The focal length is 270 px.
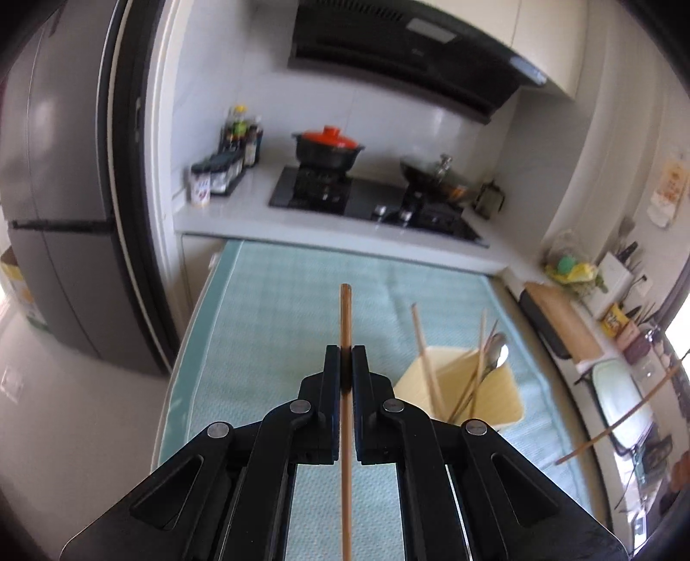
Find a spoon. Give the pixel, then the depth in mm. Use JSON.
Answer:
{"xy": [496, 350], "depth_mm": 359}

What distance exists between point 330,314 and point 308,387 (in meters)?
0.43

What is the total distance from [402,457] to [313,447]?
26 mm

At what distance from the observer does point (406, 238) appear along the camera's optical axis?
2.436 ft

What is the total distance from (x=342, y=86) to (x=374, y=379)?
3.798ft

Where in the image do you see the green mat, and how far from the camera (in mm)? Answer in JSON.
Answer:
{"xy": [276, 346], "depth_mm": 442}

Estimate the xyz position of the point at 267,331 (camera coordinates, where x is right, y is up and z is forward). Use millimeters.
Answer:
(-136, -81, 462)

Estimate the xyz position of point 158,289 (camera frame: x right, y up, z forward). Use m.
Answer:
(-0.536, -0.011, 0.643)

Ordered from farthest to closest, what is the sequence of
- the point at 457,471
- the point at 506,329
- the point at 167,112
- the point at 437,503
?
the point at 506,329 > the point at 167,112 > the point at 457,471 > the point at 437,503

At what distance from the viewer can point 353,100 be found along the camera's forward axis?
92.1cm

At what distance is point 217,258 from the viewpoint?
0.58m

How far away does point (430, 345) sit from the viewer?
0.53 m

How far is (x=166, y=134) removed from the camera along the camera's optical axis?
426mm

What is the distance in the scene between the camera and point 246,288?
0.53m

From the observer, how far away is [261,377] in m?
0.39

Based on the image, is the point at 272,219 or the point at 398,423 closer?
the point at 398,423

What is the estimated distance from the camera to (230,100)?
770 millimetres

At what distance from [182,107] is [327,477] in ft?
2.65

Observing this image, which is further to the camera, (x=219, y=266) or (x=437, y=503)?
(x=219, y=266)
